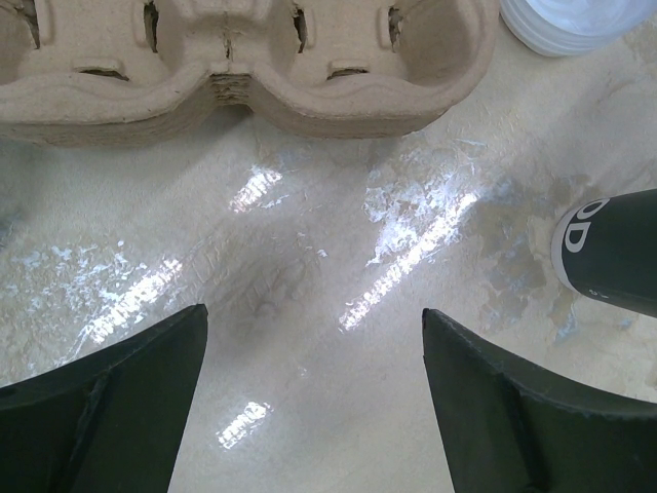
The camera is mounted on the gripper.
Depth to the point at 50,178, please. Report lengths in cm. 20.0 cm.
Give me the depth of the point at 223,240. Report lengths in cm. 21.9 cm.
What depth would a depth sensor at the camera report for the brown moulded-pulp carrier @ 236,62 (cm)? 15.0 cm.
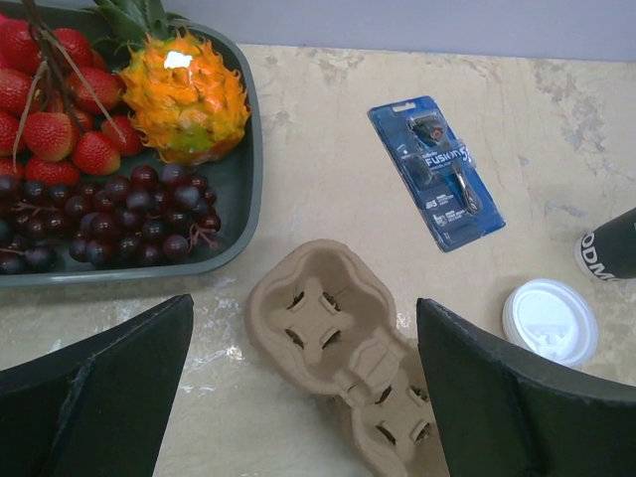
Depth to the point at 498,96, please. Report lengths in cm. 55.1 cm.
Give me the depth of the lid @ 550,321. Report lengths in cm. 41.6 cm.
What depth would a depth sensor at the camera report for the point at 600,126 (cm)? 59.1 cm.
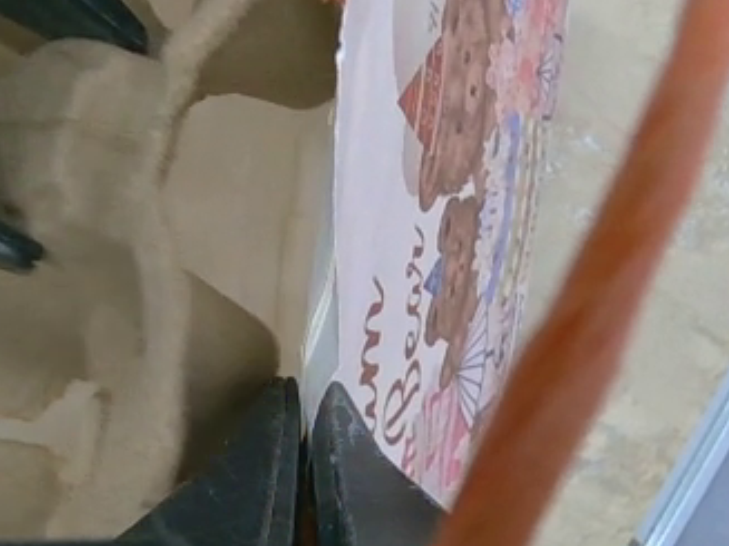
Depth to the white paper bag @ 460,168, please. Report lengths in cm. 18.5 cm.
Give me the depth of the point at 34,433. Report lengths in cm. 17.4 cm.
What depth would a depth sensor at the camera report for the point at 638,344 (cm)? 47.0 cm.
